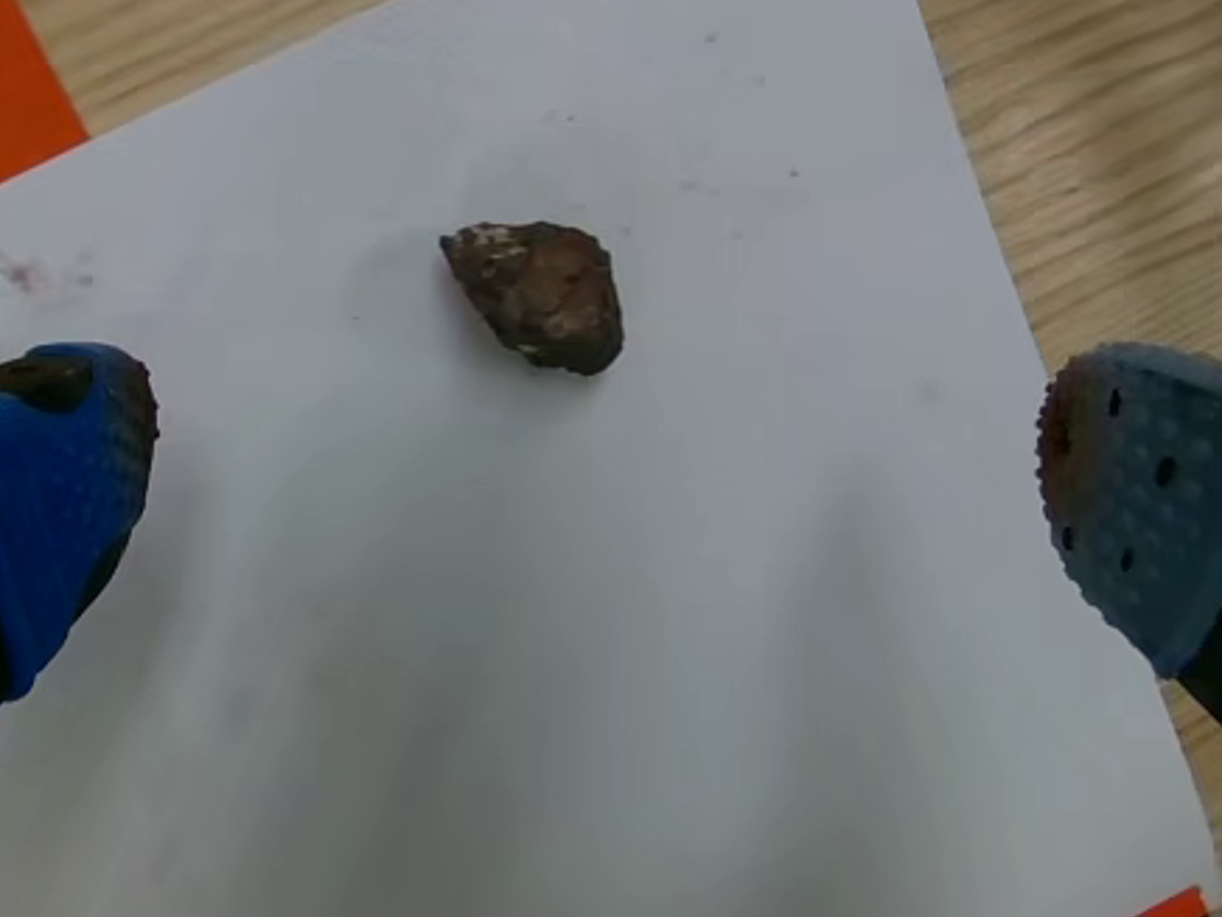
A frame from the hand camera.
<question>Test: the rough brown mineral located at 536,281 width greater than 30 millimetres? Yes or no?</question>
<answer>No</answer>
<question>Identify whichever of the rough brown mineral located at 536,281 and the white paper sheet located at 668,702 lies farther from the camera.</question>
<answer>The white paper sheet</answer>
